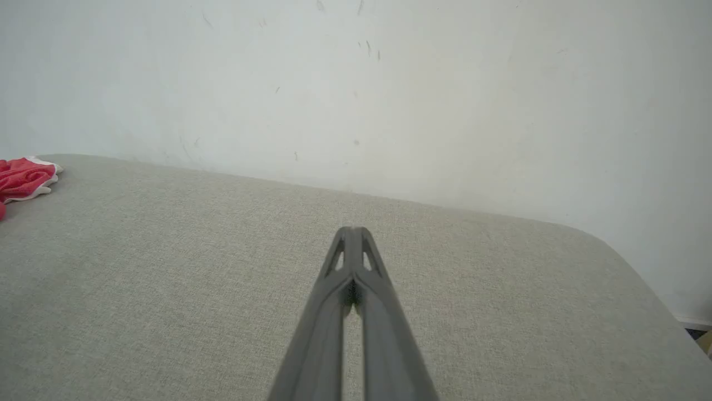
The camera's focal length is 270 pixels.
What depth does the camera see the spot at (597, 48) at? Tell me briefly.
Approximately 37.3 centimetres.
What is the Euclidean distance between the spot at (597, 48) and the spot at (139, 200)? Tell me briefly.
Best guess: 67.8 centimetres.
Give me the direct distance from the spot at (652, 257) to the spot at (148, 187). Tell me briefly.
Roughly 95.4 centimetres.
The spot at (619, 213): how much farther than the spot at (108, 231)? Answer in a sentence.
The gap is 19.6 centimetres.
